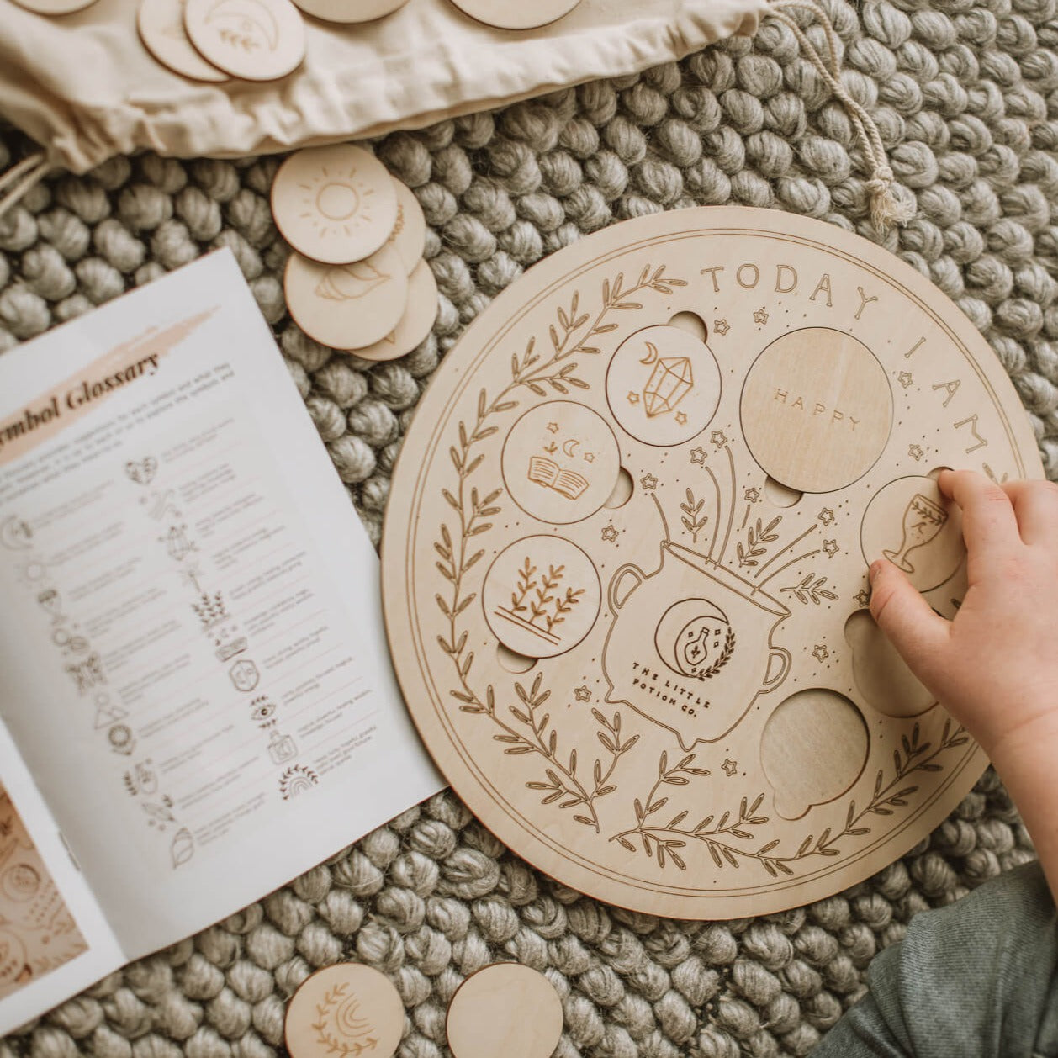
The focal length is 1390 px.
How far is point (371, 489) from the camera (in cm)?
56.7
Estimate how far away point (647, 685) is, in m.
0.571
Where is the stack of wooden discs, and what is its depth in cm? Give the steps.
Pixel: (355, 253)
Edge pixels: (314, 147), (393, 359)
Span in pixels = √((393 - 314)² + (359 - 147)²) = 226 px
Actual span ≈ 9.0 cm
Distance = focal length · actual span / span in pixels = 1390 · 9.0 / 226 = 55.4 cm
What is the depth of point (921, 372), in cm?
59.0
